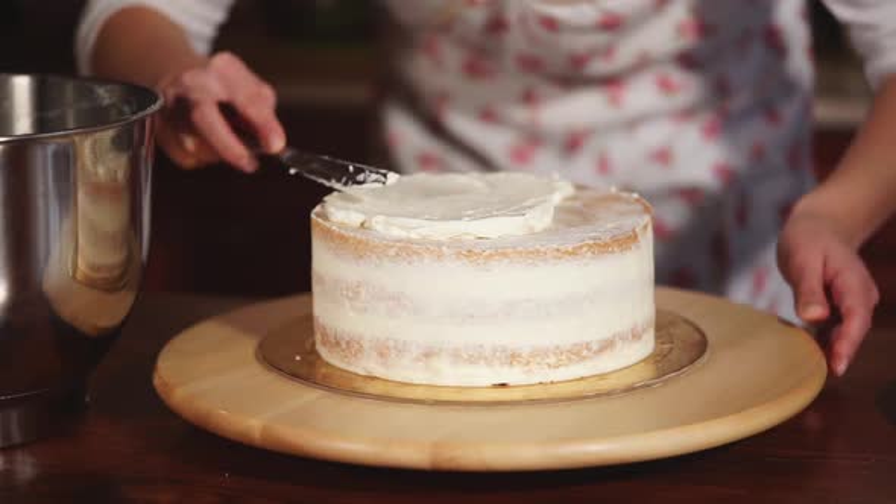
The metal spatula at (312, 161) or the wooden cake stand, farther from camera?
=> I think the metal spatula.
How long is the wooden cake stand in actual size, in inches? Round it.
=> I'd put the wooden cake stand at 14 inches.
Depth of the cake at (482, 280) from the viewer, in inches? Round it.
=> Close to 45 inches.
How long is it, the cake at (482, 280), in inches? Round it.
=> Looks like 8 inches.
